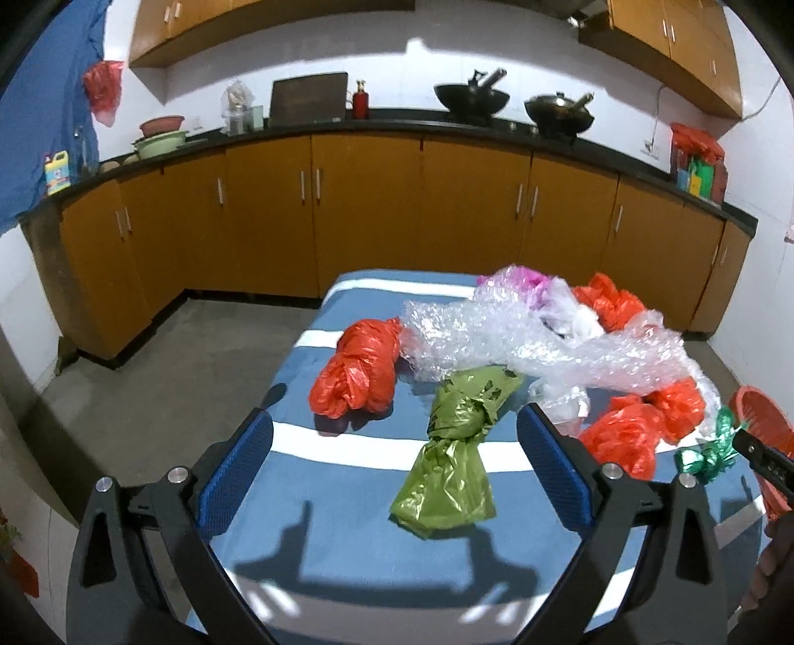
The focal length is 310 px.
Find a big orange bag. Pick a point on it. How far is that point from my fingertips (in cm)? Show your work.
Where the fingertips would meet: at (396, 402), depth ≈ 13.1 cm
Big orange bag: at (357, 379), depth ≈ 21.9 cm
Ahead = object depth − fingertip depth = 21.9 − 13.1 = 8.8 cm
Right of the fingertips ≈ -2.9 cm
Down from the fingertips ≈ 0.7 cm
Straight-line distance = √(ahead² + right² + down²) = √(8.8² + (-2.9)² + 0.7²) = 9.3 cm
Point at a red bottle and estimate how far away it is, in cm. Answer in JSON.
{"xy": [360, 99], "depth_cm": 117.4}
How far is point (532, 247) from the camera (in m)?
1.041
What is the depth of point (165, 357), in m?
1.010
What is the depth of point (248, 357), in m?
1.059
